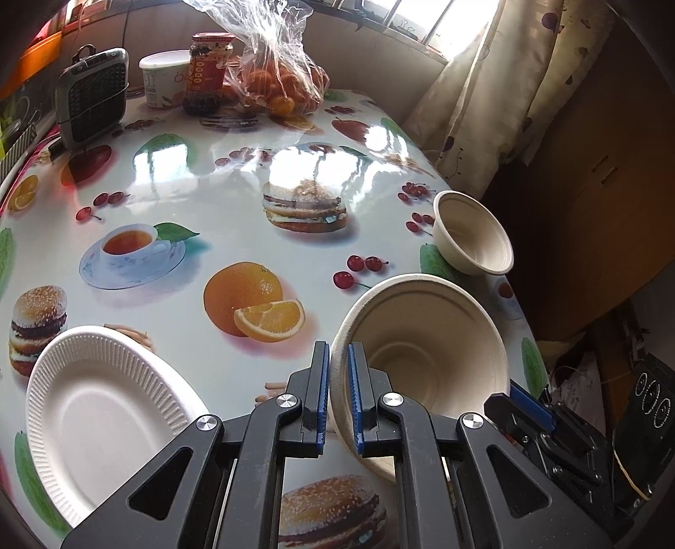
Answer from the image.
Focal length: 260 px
The surface at x=418, y=110 from the table at x=211, y=178, distance? A rough figure will do.
27 inches

How far does the camera sit from the surface at x=395, y=296? A rough figure will do.
6 inches

Does the surface at x=214, y=202 sit beyond the 7 inches mark from the camera? (yes/no)
yes

From where this photo was taken, how far away is the table at x=211, y=178? A rough figure will do.
10 inches

Estimate depth: the surface at x=361, y=145. A rough figure will do.
15 inches

Could you work out the distance between the surface at x=387, y=372 and the surface at x=547, y=184? A rough figure will do.
39 inches

Estimate depth: the surface at x=547, y=184. A rough figure will do.
26 inches

